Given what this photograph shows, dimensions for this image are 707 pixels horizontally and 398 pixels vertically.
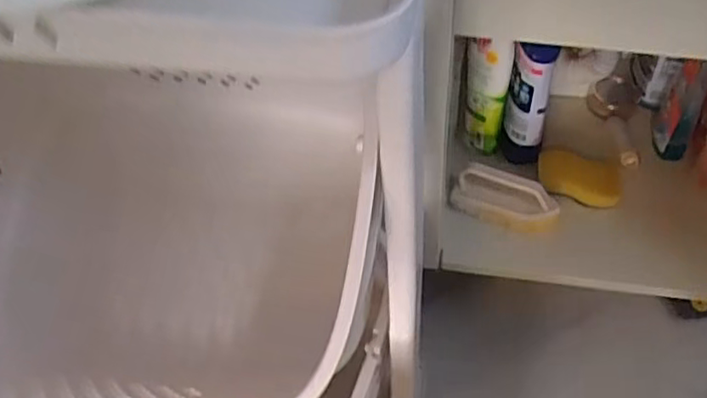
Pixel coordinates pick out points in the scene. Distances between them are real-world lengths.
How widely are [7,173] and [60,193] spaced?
0.155 feet

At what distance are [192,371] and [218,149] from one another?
197 millimetres

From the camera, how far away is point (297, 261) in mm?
596

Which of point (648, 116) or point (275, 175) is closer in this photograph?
point (275, 175)

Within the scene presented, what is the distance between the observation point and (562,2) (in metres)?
0.444

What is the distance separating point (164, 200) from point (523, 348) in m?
0.607

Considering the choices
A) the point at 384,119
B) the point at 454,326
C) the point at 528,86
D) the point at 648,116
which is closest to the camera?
the point at 384,119

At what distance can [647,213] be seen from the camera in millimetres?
782

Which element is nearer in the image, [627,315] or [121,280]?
[121,280]

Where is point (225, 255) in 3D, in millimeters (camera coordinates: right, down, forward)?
(-116, 51, 604)

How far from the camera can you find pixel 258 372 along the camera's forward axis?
565 mm

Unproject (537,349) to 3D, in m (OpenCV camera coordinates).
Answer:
(0.288, 0.233, 0.960)

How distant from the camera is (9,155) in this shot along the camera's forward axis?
60.9 cm

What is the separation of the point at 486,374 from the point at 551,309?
15.2cm

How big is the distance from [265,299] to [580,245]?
0.409m

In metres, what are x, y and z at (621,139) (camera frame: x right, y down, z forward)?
(0.393, -0.085, 0.866)

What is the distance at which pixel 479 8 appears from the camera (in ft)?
1.577

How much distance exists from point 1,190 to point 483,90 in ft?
1.766

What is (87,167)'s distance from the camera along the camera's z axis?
24.37 inches

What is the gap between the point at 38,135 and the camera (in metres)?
0.608

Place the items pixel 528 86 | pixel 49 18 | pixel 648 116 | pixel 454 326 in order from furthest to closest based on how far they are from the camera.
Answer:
pixel 454 326 → pixel 648 116 → pixel 528 86 → pixel 49 18

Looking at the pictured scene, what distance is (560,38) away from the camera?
0.506 meters
